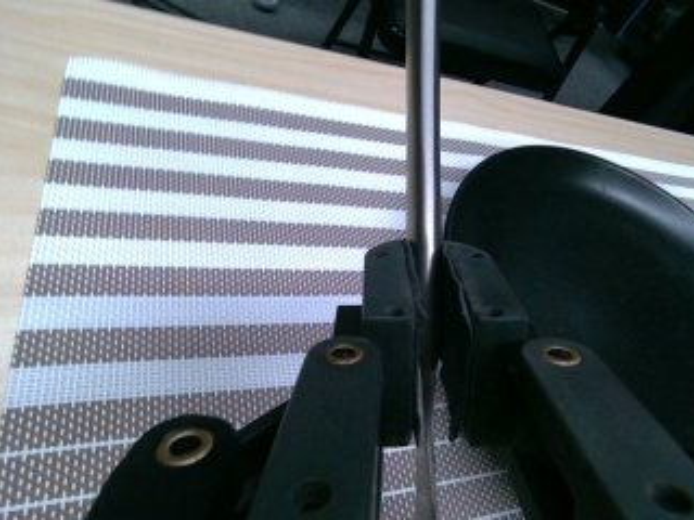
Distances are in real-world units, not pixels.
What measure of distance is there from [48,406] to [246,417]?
0.052 metres

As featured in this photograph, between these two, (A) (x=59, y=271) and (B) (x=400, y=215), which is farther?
(B) (x=400, y=215)

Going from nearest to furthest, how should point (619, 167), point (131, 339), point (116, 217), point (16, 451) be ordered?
point (16, 451), point (131, 339), point (116, 217), point (619, 167)

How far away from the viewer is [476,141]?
10.48 inches

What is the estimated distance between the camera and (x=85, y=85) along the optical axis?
0.198 metres

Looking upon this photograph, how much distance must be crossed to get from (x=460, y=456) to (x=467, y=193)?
0.104 meters

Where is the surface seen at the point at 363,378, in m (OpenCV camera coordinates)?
(0.002, 0.017, 0.067)

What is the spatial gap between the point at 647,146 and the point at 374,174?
9.74 inches

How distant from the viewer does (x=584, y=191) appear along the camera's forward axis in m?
0.240

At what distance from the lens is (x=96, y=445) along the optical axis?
13.0 cm

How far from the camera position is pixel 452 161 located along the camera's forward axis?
0.249 meters

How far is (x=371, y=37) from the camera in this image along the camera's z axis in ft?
2.658

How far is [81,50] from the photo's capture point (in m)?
0.209

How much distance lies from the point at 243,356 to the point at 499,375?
98mm

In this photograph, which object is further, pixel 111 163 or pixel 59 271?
pixel 111 163

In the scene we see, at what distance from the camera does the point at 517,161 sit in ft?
0.732

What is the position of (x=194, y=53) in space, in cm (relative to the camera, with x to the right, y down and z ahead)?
(-7.3, -10.0, 23.1)

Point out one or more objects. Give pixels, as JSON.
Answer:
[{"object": "thin metal rod", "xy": [423, 131]}]
